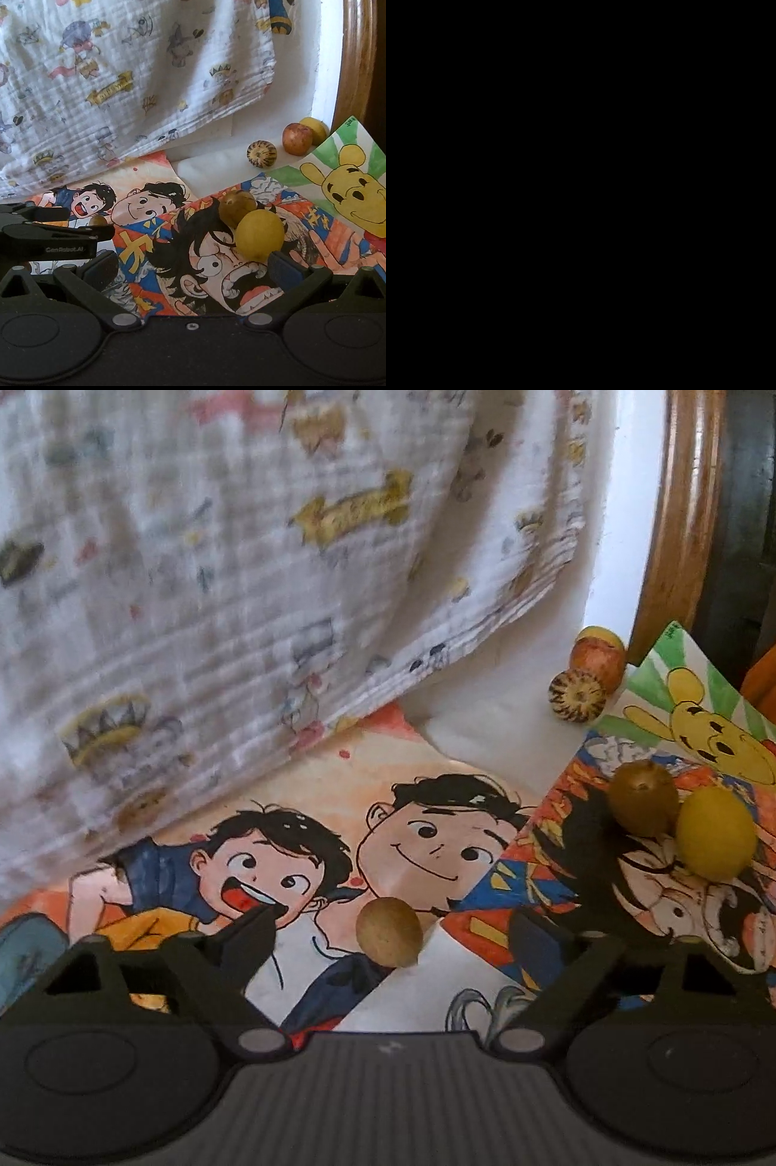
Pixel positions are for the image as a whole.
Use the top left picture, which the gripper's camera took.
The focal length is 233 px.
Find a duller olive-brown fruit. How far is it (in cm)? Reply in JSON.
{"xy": [236, 211], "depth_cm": 27.5}
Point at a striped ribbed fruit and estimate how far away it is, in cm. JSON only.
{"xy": [261, 153], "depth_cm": 36.8}
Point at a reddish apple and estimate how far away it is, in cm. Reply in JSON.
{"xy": [297, 138], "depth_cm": 39.5}
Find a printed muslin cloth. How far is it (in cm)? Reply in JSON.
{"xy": [97, 77], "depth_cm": 26.0}
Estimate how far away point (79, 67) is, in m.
0.242
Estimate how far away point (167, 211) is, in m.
0.328
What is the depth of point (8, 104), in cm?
22.7
